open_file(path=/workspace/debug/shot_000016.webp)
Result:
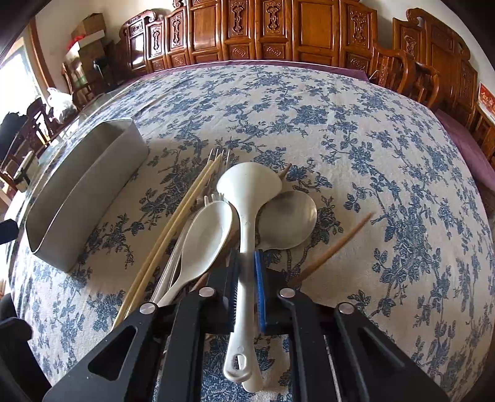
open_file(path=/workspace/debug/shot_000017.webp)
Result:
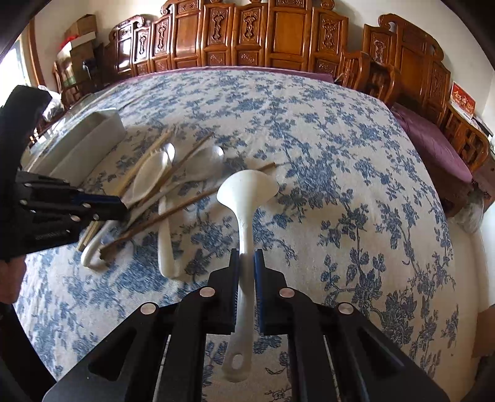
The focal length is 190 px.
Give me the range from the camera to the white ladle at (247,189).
0.146 m
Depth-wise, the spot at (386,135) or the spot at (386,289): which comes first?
the spot at (386,289)
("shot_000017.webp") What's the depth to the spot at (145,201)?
0.182 m
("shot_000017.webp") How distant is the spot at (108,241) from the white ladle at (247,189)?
0.152 m
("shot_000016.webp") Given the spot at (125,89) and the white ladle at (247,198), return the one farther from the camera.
the spot at (125,89)
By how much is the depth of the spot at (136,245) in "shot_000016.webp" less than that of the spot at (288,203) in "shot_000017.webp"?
0.029 m
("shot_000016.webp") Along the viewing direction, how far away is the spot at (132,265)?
0.143 m
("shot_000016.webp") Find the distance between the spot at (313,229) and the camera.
0.139 m
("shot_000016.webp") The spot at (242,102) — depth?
0.281 m
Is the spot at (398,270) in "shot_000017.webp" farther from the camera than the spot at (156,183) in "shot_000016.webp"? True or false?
false
